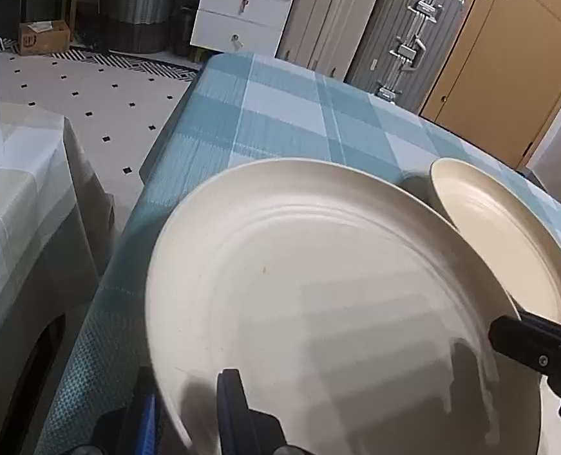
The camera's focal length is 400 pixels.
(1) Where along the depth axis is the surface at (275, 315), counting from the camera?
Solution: Roughly 0.175 m from the viewpoint.
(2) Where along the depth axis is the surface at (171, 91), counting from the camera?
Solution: Roughly 1.491 m from the viewpoint.
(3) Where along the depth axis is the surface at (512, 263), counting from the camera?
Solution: Roughly 0.353 m from the viewpoint.
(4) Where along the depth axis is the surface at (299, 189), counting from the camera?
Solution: Roughly 0.221 m from the viewpoint.
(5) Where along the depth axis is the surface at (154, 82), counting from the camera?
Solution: Roughly 1.504 m from the viewpoint.
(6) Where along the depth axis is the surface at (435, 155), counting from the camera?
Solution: Roughly 0.465 m from the viewpoint.
